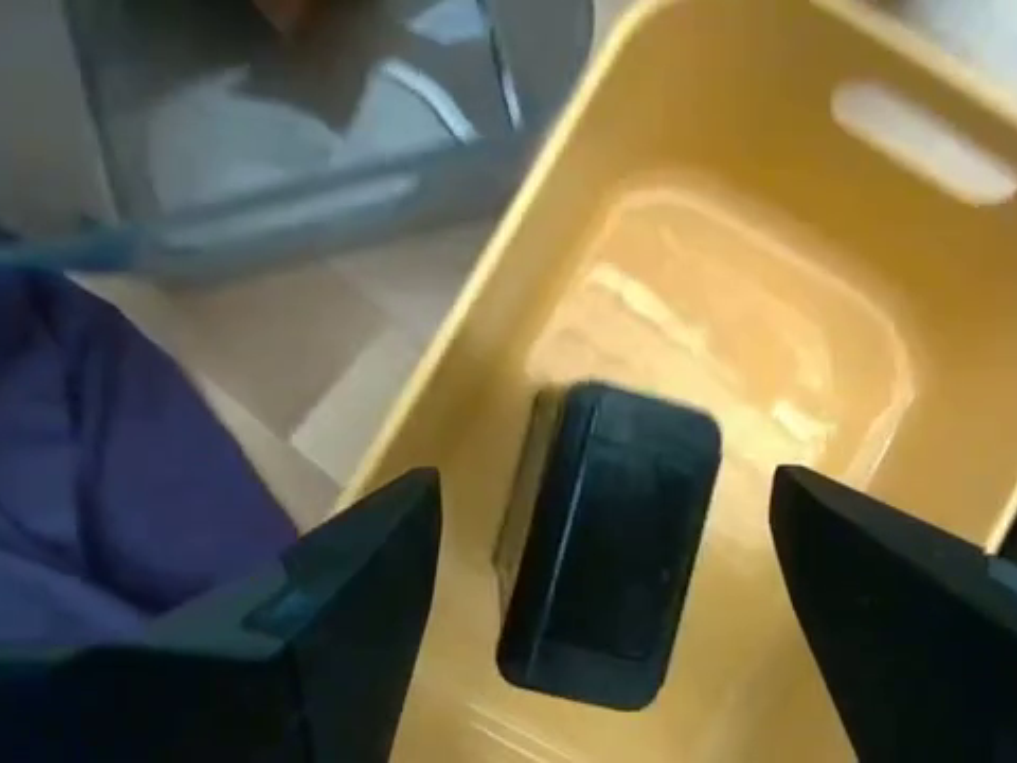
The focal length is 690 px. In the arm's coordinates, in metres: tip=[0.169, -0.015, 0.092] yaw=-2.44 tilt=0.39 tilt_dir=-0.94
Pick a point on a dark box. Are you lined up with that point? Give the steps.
Dark box: pixel (607, 539)
Going straight down, the gripper lands at: (610, 484)
Gap right in the image: about -0.001 m
Gap up in the image: about -0.010 m
Image right, in the arm's axes = (cos(yaw), sin(yaw)) = (cos(-2.44), sin(-2.44)) = (-0.764, -0.645)
Image up, in the arm's axes = (-sin(yaw), cos(yaw)) = (0.645, -0.764)
Move = gap right * image right + gap up * image up = -0.001 * (-0.764, -0.645) + (-0.010) * (0.645, -0.764) = (-0.006, 0.008) m
New position = tip + move = (0.169, -0.015) + (-0.006, 0.008) = (0.163, -0.007) m
Distance to move = sqrt((-0.006)^2 + 0.008^2) = 0.010 m
Lined up (within 0.02 m)? 0.010 < 0.02, so yes
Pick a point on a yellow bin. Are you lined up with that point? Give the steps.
Yellow bin: pixel (808, 276)
Going straight down, the gripper lands at: (610, 484)
Gap right in the image: about 0.072 m
Gap up in the image: about 0.054 m
Image right, in the arm's axes = (cos(yaw), sin(yaw)) = (cos(-2.44), sin(-2.44)) = (-0.764, -0.645)
Image up, in the arm's axes = (-sin(yaw), cos(yaw)) = (0.645, -0.764)
Move = gap right * image right + gap up * image up = 0.072 * (-0.764, -0.645) + 0.054 * (0.645, -0.764) = (-0.020, -0.088) m
New position = tip + move = (0.169, -0.015) + (-0.020, -0.088) = (0.149, -0.103) m
Distance to move = sqrt((-0.020)^2 + (-0.088)^2) = 0.090 m
Lined up (within 0.02 m)? 0.090 >= 0.02, so no
